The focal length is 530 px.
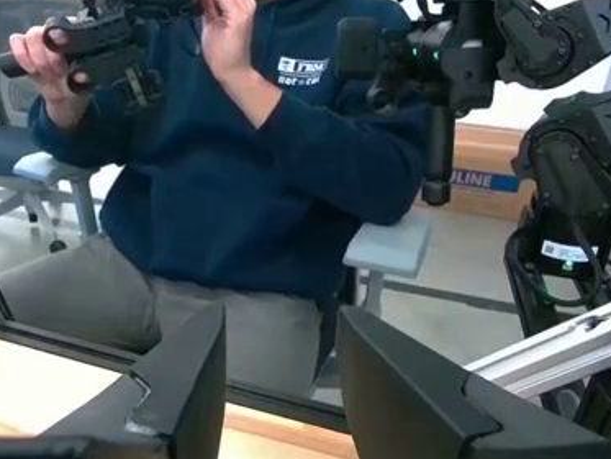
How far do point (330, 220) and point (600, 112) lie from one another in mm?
276

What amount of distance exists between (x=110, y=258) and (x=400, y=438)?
586 millimetres

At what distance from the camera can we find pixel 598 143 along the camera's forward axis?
413mm

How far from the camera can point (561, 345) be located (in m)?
0.265

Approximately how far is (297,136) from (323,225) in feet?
0.419

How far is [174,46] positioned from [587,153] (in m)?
0.407

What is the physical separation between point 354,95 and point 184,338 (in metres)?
0.516

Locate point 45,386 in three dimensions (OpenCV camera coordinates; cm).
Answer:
(-18.4, 11.1, 35.2)

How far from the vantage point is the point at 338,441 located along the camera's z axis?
0.326 meters

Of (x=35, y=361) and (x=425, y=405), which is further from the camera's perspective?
(x=35, y=361)

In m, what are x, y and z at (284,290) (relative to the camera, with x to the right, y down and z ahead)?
(-0.026, 0.069, 0.600)

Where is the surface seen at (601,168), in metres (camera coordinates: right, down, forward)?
(0.216, -0.045, 0.421)

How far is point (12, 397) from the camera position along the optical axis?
0.340 metres

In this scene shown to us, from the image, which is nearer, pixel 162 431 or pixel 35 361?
pixel 162 431

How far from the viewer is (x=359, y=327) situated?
0.095m

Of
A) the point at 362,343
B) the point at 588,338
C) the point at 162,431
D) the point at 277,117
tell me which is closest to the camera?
the point at 162,431

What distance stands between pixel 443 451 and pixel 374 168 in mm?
479

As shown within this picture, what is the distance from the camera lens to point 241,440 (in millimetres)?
325

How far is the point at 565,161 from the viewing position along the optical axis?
0.420 metres

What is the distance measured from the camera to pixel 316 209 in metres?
0.588

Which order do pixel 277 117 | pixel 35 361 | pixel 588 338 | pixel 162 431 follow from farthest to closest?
pixel 277 117 > pixel 35 361 > pixel 588 338 > pixel 162 431

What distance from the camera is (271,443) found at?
0.327 m

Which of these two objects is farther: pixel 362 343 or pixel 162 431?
pixel 362 343
